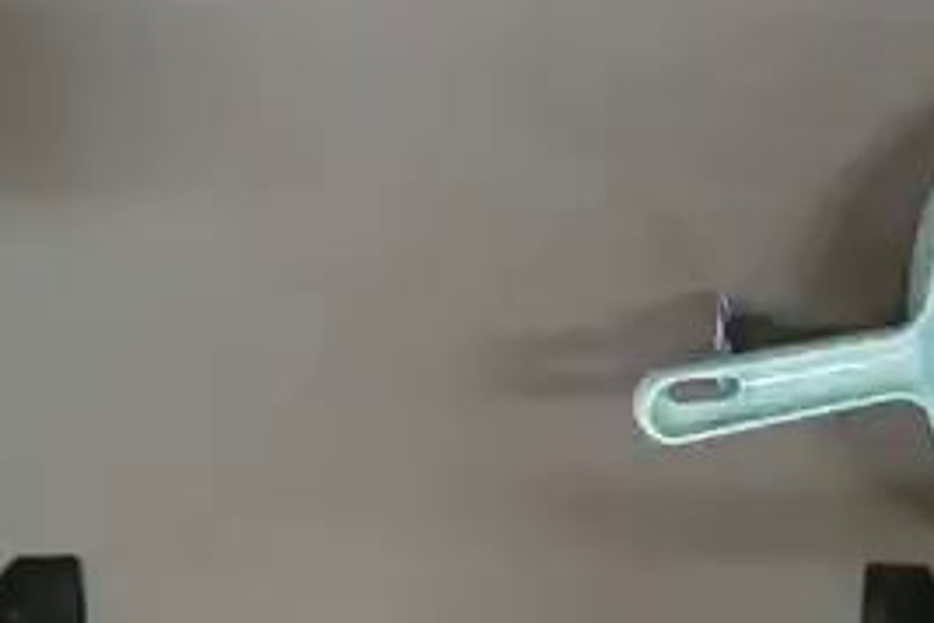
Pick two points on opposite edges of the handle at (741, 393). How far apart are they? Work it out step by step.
Physical span ≈ 12.1 cm
Edge pixels: (639, 412), (914, 361)
Span in pixels = √((914 - 639)² + (412 - 361)²) = 280 px
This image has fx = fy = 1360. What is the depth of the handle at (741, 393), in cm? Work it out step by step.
Depth = focal length · physical span / span in pixels = 1360 · 12.1 / 280 = 58.8 cm
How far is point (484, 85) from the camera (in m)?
0.62
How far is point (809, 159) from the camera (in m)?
0.62
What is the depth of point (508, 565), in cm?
65.7
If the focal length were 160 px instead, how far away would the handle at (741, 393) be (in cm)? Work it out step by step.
Depth = focal length · physical span / span in pixels = 160 · 12.1 / 280 = 6.9 cm
